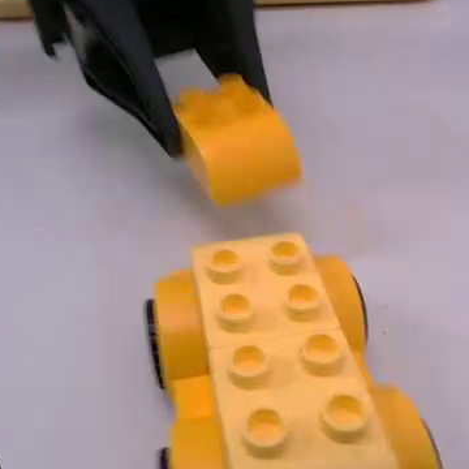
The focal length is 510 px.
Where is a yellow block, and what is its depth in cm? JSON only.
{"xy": [240, 153], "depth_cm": 16.8}
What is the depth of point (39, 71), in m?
0.323
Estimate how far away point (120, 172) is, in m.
0.240
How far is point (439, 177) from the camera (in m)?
0.232
